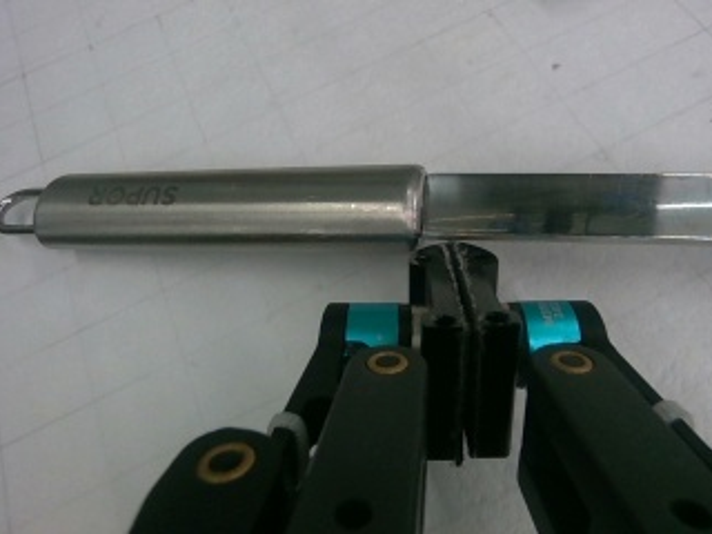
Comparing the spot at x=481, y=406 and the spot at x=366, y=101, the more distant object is the spot at x=366, y=101.
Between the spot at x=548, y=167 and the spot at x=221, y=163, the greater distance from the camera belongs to the spot at x=221, y=163.
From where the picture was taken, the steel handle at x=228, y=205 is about 119mm away.
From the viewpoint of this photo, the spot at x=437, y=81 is 138mm away.
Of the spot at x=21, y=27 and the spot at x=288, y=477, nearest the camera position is the spot at x=288, y=477.
